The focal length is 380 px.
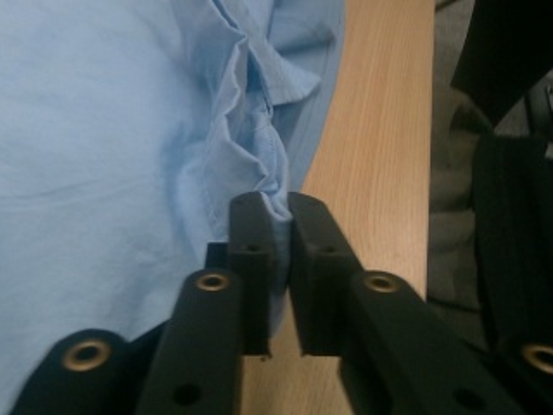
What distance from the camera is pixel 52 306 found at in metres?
0.12

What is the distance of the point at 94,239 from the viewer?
5.04 inches

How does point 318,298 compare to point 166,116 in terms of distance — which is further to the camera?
point 166,116

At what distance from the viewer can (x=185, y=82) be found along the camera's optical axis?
0.577ft

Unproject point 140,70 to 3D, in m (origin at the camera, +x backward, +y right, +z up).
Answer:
(-0.175, -0.065, 0.066)

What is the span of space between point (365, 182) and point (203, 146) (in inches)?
2.78

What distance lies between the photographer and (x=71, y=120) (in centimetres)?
15.2

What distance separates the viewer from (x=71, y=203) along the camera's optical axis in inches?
5.25

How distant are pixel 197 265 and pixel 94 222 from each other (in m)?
0.04

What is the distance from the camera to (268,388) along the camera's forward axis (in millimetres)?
118

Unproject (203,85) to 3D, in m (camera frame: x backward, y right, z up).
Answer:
(-0.176, -0.035, 0.058)

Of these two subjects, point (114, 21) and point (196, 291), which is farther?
point (114, 21)

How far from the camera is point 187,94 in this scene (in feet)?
0.57

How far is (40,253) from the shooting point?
122 millimetres

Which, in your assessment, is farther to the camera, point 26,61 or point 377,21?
point 377,21

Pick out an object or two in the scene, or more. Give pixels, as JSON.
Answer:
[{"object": "shirt", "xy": [254, 163]}]

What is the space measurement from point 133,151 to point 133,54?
61 millimetres

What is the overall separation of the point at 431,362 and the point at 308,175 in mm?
111
